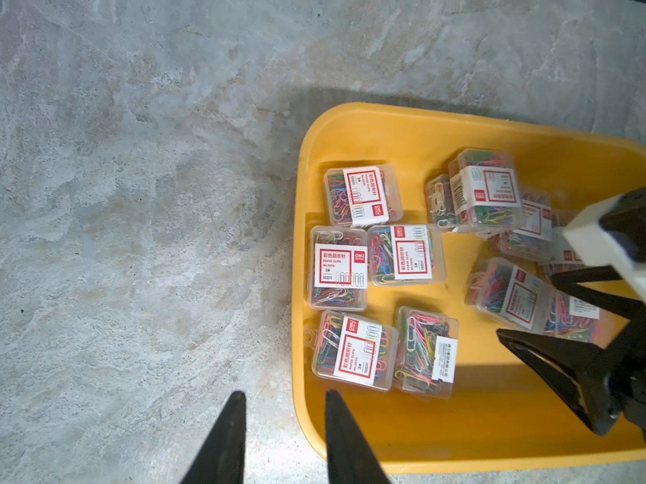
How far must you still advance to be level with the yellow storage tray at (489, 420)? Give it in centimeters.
8.5 cm.
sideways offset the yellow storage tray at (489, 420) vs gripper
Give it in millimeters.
179 mm to the right.
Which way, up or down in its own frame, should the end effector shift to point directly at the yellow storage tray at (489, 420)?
Down.
